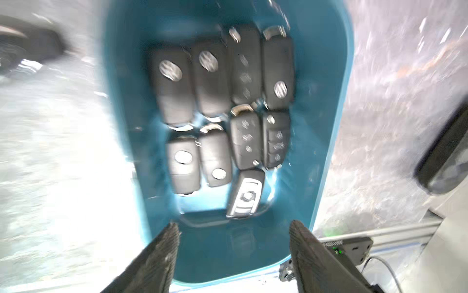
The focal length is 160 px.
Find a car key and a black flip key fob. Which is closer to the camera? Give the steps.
Car key: pixel (246, 193), depth ~ 20.1 cm
Black flip key fob: pixel (244, 49), depth ~ 14.5 cm
Comparison: 14.5 < 20.1
Closer: black flip key fob
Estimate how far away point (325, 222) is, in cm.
29.0
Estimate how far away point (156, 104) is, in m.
0.153
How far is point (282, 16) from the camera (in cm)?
14.5
